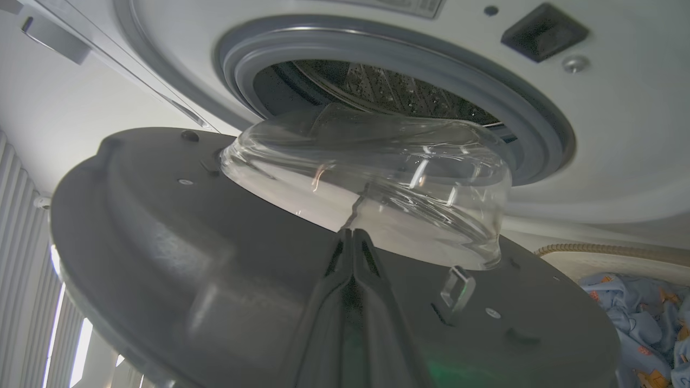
In the real scene, point (608, 218) and point (642, 141) are separated by 19.1 cm, point to point.
Depth-wise, of point (585, 125) and point (612, 270), the nearer is point (585, 125).
Between point (642, 141) and point (608, 218), the one lying at greater depth is point (608, 218).
Point (634, 355) is at a depth of 30.3 cm.
The camera is separated from point (566, 243) by 38.6 cm.
The camera sees point (642, 253) at a depth of 30.1 cm.
Measured point to point, point (585, 125) and point (634, 355) are 36.4 cm apart.
